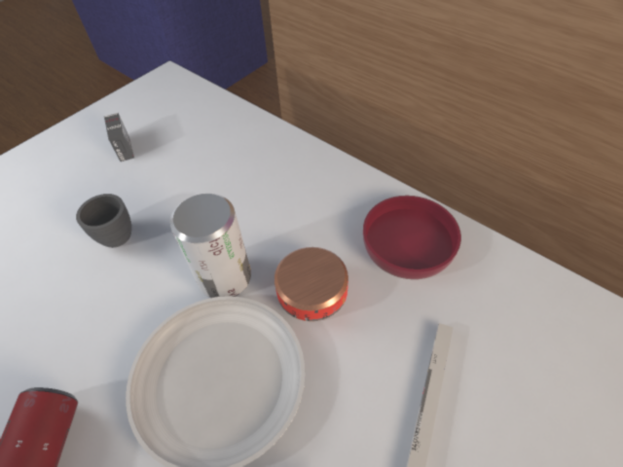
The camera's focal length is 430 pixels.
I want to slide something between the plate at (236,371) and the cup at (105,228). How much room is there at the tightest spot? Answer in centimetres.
13.9 centimeters
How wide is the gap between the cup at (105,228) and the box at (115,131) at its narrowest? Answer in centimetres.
11.9 centimeters
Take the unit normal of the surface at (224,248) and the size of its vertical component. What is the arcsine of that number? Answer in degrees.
0°
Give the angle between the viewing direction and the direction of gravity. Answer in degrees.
38°
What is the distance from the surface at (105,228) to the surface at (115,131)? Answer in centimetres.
19.0 centimeters
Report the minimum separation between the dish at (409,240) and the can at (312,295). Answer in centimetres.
4.0 centimeters
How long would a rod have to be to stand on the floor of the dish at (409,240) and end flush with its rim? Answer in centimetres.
2.0 centimeters
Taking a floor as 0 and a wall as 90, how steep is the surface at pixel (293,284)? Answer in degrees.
0°
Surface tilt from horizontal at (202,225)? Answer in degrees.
0°
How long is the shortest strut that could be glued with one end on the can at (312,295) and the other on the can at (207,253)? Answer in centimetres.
3.4 centimeters
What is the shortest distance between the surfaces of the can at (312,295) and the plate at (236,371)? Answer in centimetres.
1.2 centimeters
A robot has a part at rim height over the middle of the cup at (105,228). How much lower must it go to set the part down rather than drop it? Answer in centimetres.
4.6 centimeters
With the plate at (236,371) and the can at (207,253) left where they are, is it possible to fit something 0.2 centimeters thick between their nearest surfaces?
yes
